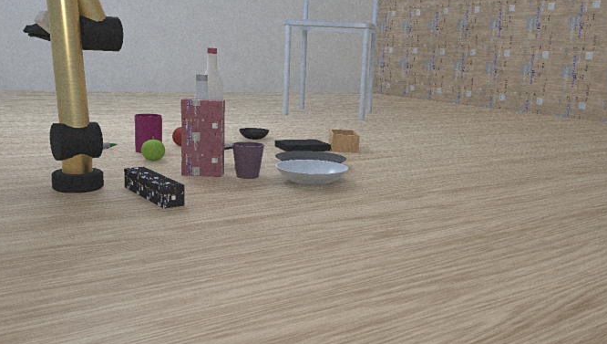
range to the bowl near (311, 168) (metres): 1.4
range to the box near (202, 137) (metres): 1.3
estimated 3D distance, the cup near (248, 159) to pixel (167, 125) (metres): 1.0
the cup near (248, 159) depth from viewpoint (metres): 1.3
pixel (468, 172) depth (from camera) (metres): 1.5
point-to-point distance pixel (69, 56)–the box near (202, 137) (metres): 0.3
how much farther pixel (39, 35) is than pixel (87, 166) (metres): 0.2
